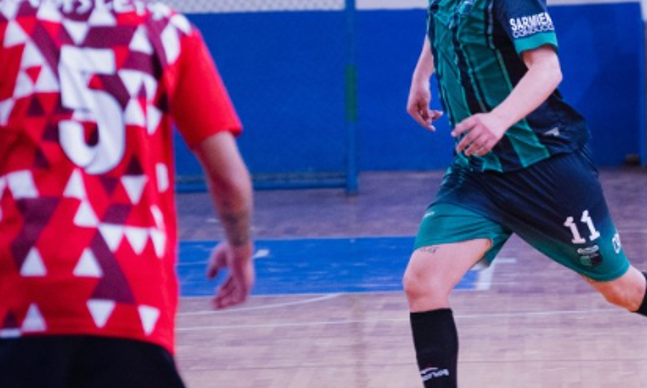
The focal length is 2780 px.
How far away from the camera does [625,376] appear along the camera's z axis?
1245cm

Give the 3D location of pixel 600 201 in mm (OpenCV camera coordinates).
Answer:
(1002, 28, 10056)

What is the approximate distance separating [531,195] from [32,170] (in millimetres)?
4525

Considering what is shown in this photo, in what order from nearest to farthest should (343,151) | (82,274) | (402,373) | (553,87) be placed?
(82,274)
(553,87)
(402,373)
(343,151)

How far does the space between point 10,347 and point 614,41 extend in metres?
25.2

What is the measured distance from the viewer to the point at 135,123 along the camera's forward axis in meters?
5.64

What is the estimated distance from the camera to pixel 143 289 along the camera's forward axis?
18.5ft

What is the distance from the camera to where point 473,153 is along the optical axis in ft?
28.8

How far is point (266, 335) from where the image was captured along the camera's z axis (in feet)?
48.3

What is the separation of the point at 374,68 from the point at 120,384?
82.7 feet

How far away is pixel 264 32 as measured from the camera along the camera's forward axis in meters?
30.4

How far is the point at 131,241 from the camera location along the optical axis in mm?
5644

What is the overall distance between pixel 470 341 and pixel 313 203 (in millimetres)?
12094

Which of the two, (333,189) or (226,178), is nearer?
(226,178)

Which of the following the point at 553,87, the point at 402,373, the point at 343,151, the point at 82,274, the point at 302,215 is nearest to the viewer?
the point at 82,274

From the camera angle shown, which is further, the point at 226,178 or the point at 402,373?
the point at 402,373

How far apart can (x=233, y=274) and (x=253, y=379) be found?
21.6 feet

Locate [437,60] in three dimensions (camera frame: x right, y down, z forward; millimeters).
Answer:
(421, -494, 10297)

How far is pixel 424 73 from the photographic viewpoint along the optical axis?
36.2 feet

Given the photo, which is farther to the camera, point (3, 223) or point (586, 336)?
point (586, 336)

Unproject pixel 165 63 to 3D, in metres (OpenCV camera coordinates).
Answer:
(-0.32, -0.27, 5.72)

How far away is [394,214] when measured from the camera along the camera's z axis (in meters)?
24.0

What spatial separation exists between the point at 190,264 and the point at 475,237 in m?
9.64
